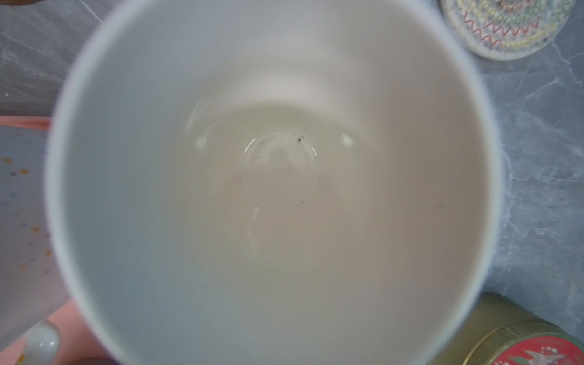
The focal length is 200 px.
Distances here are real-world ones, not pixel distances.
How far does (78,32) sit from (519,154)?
341mm

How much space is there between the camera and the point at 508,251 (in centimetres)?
17.4

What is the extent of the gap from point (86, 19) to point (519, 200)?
352mm

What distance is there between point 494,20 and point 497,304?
0.206 metres

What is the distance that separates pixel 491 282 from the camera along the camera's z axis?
17.6 cm

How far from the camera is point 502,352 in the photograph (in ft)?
0.446

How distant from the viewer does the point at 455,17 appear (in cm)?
14.9

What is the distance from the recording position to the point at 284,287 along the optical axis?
0.213 feet

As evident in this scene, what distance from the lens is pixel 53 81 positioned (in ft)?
0.462

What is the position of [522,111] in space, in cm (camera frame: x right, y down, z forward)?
(19.0, -4.9, 16.3)

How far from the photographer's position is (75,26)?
0.139m

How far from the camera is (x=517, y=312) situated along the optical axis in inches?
6.13

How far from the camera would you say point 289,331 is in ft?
0.228

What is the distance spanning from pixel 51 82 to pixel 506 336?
13.92 inches

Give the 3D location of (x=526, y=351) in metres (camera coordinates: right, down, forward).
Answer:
(0.161, 0.109, 0.137)

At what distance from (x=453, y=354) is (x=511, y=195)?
12.7 centimetres

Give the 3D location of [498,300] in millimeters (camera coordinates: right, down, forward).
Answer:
(177, 96, 169)
